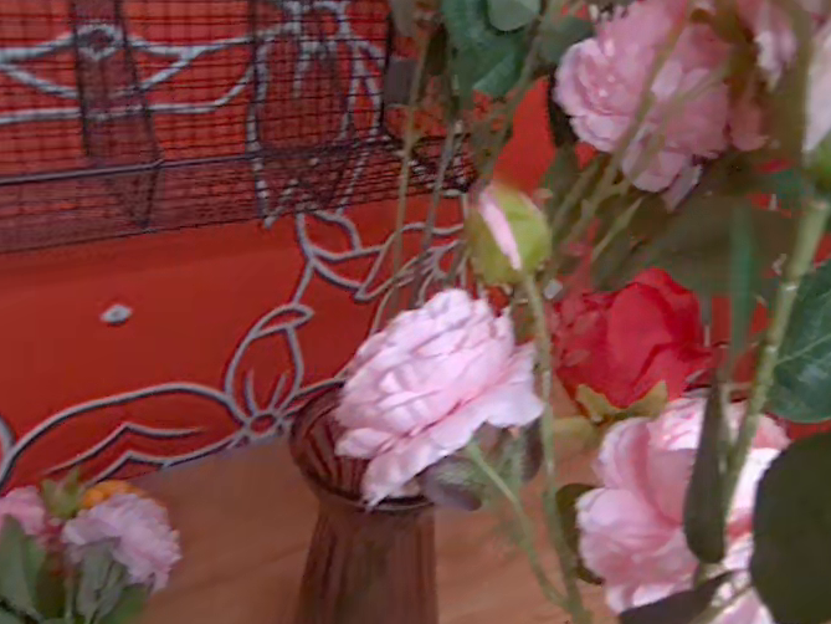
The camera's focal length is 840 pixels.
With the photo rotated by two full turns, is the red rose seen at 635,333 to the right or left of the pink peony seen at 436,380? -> Right.
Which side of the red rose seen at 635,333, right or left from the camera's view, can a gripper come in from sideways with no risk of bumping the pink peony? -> Right.
